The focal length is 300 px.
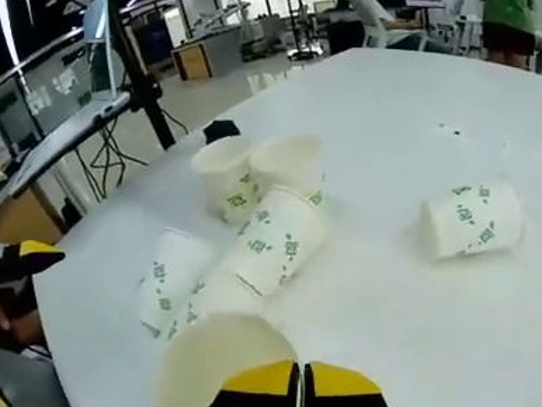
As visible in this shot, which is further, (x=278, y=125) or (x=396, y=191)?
(x=278, y=125)

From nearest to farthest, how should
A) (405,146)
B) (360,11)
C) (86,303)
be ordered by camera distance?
(86,303)
(405,146)
(360,11)

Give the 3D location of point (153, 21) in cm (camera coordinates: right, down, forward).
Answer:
(-258.4, -389.2, 510.4)

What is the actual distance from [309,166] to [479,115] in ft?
1.27

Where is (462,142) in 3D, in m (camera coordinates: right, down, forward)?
(0.278, -0.095, 0.362)

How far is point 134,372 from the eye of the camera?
0.731 feet

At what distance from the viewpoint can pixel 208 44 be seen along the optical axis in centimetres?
418.1

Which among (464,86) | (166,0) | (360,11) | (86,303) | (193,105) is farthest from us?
(166,0)

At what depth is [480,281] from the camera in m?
0.20

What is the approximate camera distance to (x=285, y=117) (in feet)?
1.86

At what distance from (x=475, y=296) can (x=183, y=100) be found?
439.9 centimetres

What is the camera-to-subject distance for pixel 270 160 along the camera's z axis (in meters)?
0.28

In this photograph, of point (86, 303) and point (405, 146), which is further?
point (405, 146)

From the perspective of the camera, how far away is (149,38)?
5.22 m

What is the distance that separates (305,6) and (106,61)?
482.5 centimetres

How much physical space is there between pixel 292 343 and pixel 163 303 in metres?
0.11

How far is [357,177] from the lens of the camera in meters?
0.36

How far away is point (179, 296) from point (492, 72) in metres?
0.91

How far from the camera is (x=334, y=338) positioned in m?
0.21

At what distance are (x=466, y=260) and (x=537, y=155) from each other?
260 millimetres

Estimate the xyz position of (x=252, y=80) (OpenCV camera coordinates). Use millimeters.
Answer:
(-284, -1682, 3806)

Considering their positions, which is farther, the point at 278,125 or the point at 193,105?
the point at 193,105

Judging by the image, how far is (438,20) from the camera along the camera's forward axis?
2.26m
